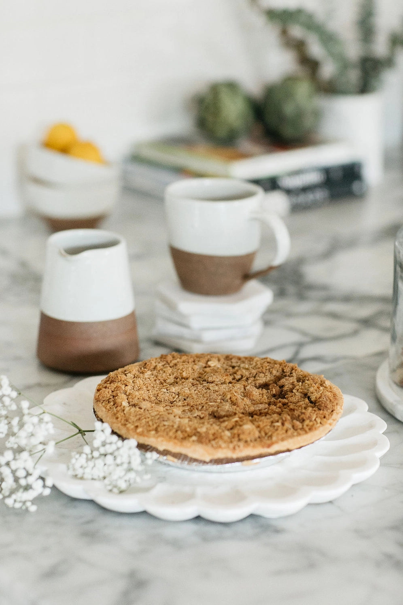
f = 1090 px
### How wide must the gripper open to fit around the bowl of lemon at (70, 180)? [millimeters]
126 millimeters

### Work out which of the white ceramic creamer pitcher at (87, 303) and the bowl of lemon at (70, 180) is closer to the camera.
the white ceramic creamer pitcher

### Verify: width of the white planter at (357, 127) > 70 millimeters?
yes

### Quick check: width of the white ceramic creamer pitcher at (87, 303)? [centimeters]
9.2 centimeters

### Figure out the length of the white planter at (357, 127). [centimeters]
15.8 centimeters

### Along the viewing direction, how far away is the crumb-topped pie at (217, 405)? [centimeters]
94.5 centimeters

